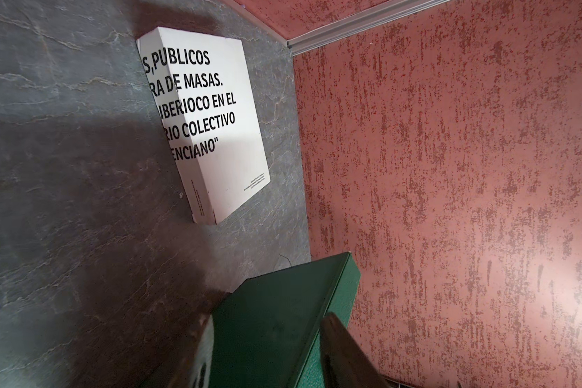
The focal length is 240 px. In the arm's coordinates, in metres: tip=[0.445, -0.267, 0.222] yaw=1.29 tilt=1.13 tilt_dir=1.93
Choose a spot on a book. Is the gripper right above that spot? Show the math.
Book: at (223, 136)
Spot straight below the gripper: (54, 269)
Offset right in the picture ≈ 0.160 m
Offset up in the picture ≈ 0.147 m
Picture right, in the arm's axes = (cos(yaw), sin(yaw)) = (cos(1.29), sin(1.29)) = (0.277, 0.961)
Picture up, in the arm's axes = (-sin(yaw), cos(yaw)) = (-0.961, 0.277)
Move = offset right × picture right + offset up × picture up = 0.160 × (0.277, 0.961) + 0.147 × (-0.961, 0.277) = (-0.097, 0.194) m
Goal = tip + move = (0.445, -0.267) + (-0.097, 0.194) = (0.348, -0.073) m
Distance to move = √((-0.097)² + 0.194²) = 0.217 m
Lined up (within 0.02 m)? 0.217 ≥ 0.02, so no
